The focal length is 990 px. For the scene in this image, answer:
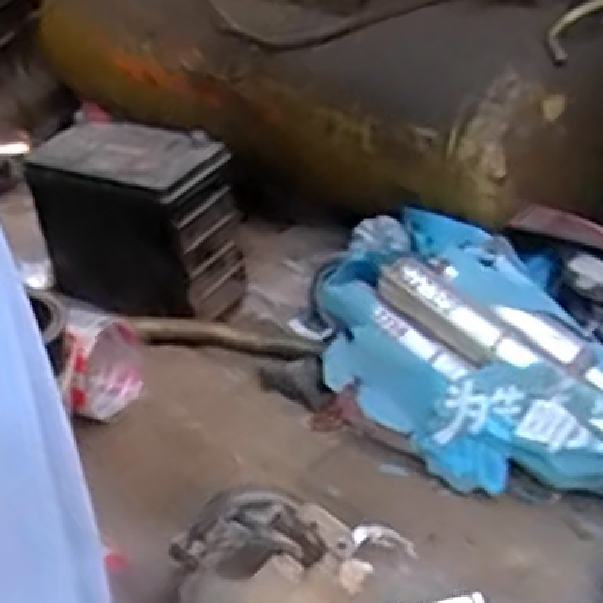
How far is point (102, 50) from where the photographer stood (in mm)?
1493

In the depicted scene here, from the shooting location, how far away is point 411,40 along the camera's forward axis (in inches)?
45.19

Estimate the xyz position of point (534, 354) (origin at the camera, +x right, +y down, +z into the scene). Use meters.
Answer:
(0.209, 0.047, 0.921)

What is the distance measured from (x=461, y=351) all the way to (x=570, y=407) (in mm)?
108

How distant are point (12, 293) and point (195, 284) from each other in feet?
2.302

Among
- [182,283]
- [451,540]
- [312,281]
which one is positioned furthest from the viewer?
[312,281]

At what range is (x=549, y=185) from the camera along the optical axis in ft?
3.475

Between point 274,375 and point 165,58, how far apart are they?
1.863ft

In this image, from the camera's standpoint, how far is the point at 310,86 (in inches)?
47.69

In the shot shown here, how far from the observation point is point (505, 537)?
87.3 cm

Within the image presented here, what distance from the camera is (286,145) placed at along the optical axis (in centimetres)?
134.6

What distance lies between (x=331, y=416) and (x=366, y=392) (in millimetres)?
82

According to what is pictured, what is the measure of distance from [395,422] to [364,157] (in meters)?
0.382

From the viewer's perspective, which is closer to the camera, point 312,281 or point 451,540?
point 451,540

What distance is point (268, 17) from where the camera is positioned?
127.2 centimetres

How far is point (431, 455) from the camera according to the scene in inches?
36.21

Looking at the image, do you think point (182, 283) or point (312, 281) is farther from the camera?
point (312, 281)

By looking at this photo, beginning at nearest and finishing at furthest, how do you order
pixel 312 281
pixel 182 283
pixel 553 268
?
pixel 553 268 < pixel 182 283 < pixel 312 281

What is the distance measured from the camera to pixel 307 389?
1046mm

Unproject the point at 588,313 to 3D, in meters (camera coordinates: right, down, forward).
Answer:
(0.261, 0.010, 0.937)

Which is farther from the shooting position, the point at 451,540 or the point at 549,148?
the point at 549,148

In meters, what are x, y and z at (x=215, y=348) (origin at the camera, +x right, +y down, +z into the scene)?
(-0.100, 0.053, 1.137)

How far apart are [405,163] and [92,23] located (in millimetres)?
643
